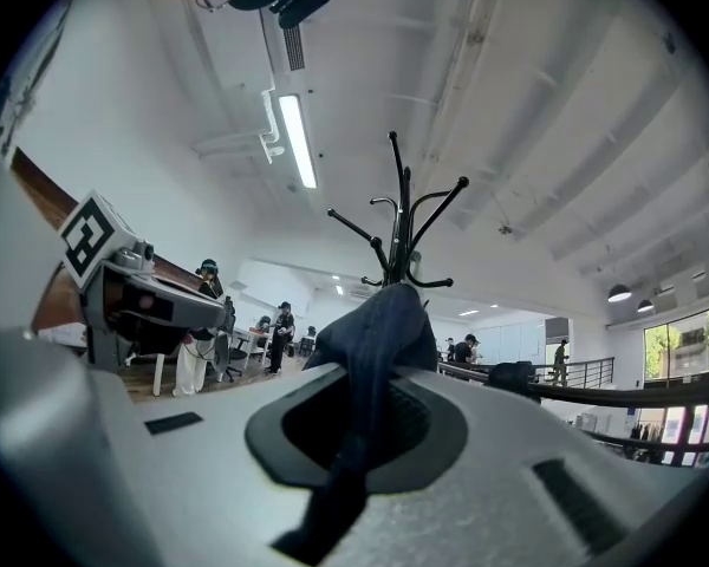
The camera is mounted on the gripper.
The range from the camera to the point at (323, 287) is 5.2 metres.
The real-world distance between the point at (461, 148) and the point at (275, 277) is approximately 4.6 metres.
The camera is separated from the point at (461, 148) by 1.7 metres.
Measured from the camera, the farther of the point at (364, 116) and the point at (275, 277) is the point at (275, 277).
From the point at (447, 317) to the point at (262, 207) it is 5.9 metres.
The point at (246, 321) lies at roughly 3.7 metres from the camera.
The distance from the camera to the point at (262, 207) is 3.2 metres.
